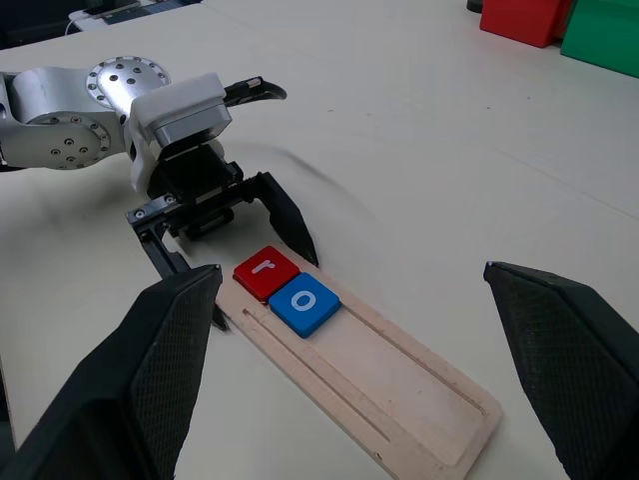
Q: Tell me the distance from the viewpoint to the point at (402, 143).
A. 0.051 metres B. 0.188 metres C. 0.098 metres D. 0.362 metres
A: D. 0.362 metres
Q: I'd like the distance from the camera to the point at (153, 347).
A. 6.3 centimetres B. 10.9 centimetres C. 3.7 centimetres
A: A. 6.3 centimetres
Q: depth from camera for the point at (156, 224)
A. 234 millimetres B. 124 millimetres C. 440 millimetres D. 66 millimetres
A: A. 234 millimetres
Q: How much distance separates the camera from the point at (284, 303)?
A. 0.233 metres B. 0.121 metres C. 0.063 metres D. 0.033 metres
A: A. 0.233 metres
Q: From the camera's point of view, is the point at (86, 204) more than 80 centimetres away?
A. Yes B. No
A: B. No
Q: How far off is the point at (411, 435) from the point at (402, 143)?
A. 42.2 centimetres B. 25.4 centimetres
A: B. 25.4 centimetres
